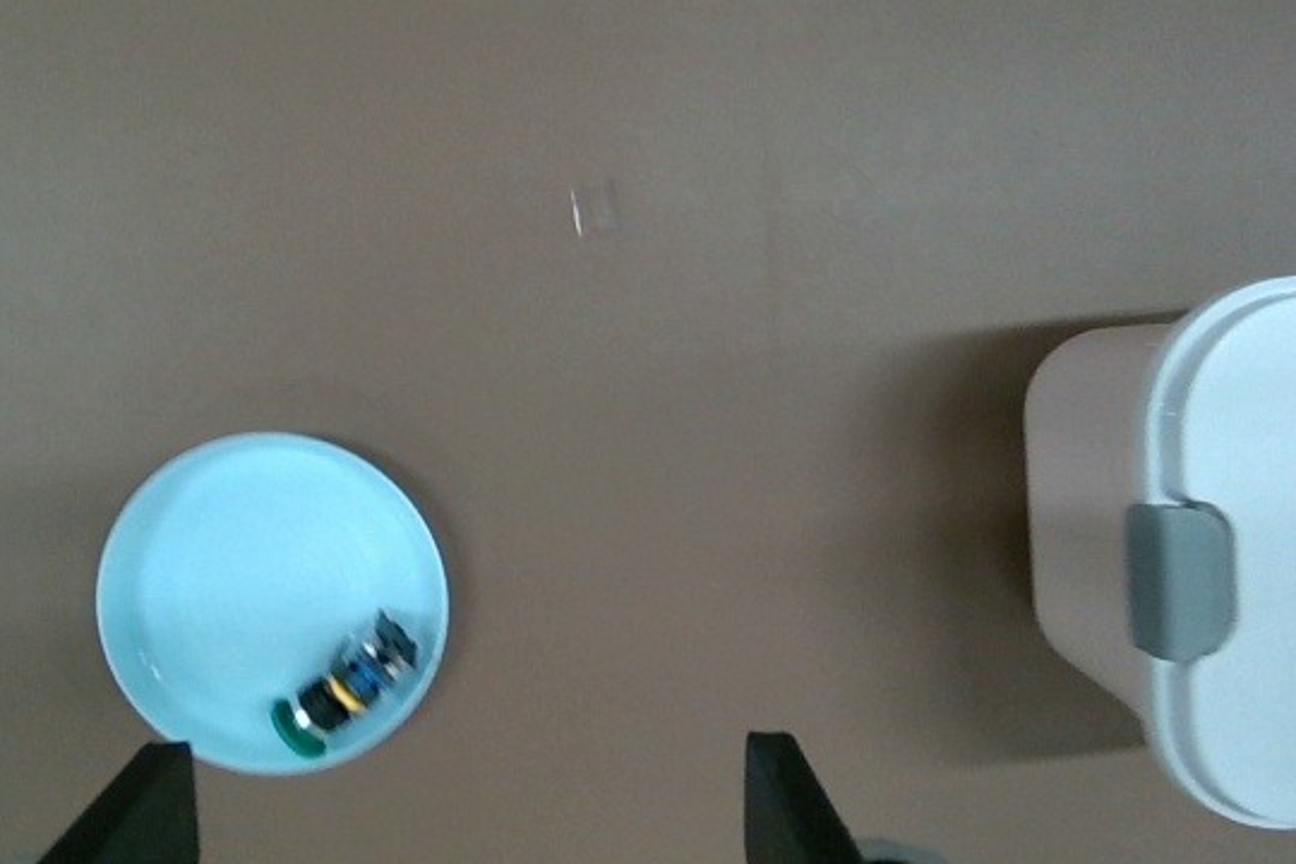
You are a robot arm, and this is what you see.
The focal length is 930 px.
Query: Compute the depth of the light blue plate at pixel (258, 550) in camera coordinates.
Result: Maybe 0.509 meters.
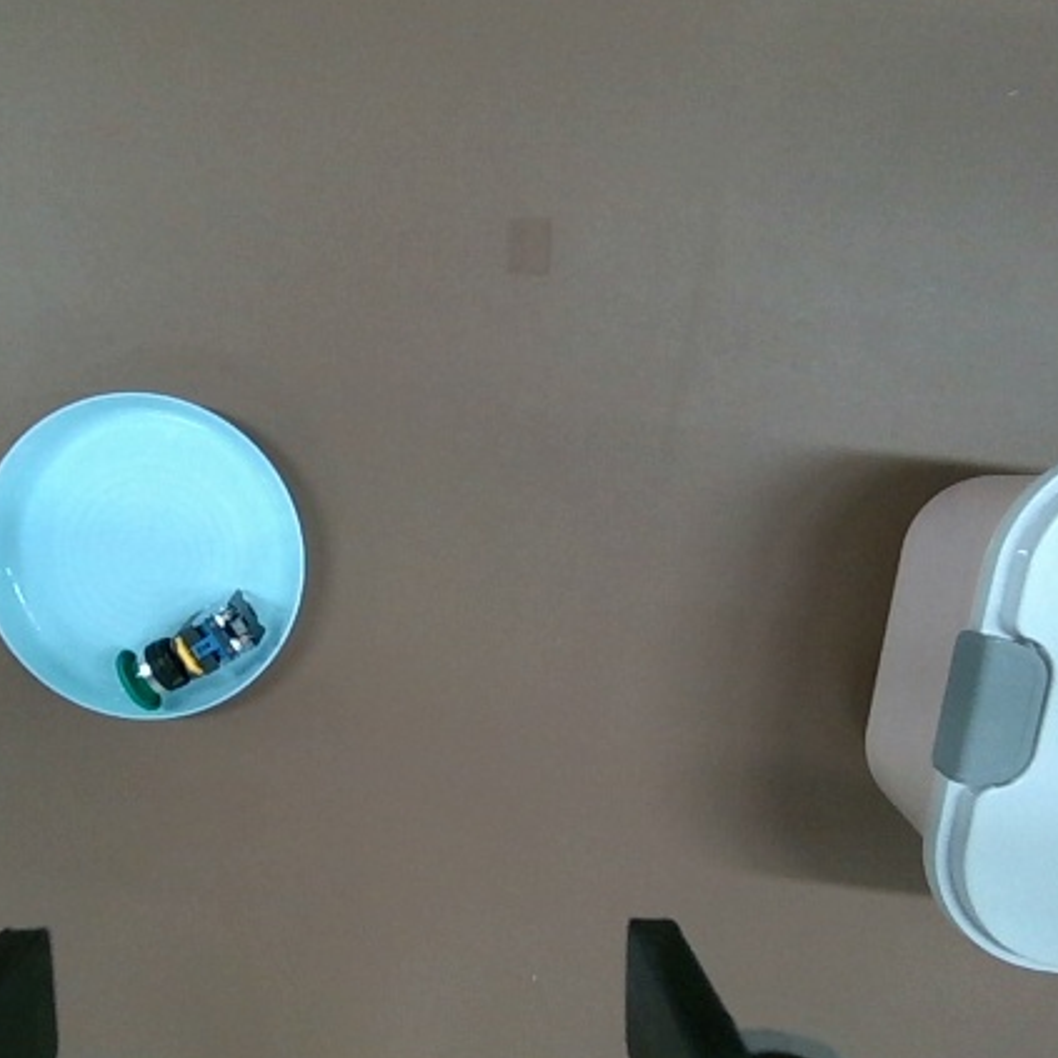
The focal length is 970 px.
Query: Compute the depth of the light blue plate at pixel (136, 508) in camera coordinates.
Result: Maybe 0.553 meters.
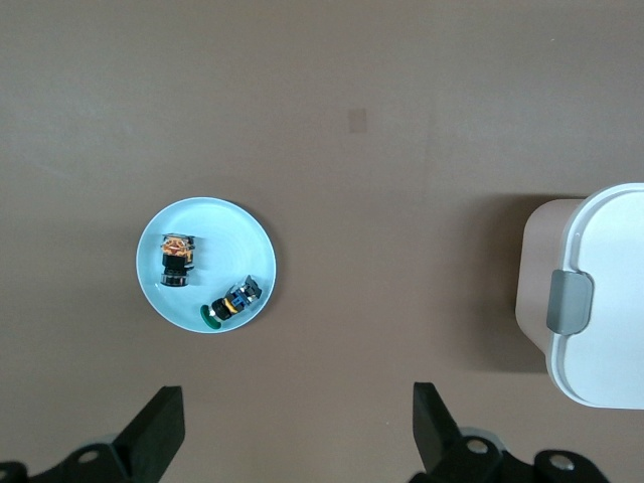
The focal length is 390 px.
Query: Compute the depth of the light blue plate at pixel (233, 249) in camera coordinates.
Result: Maybe 0.528 meters.
